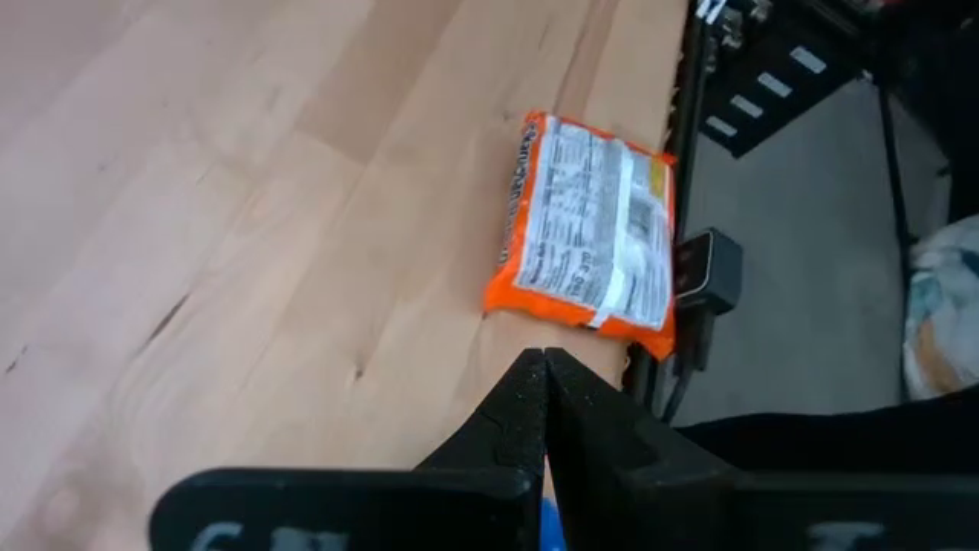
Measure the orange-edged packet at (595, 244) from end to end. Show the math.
Real size: about 12.7 cm
Edges: (578, 324), (620, 139)
Apparent size = sqrt((620 - 578)^2 + (324 - 139)^2) = 190 px
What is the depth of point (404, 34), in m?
0.340
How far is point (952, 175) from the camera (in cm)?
251.6
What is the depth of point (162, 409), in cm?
21.5
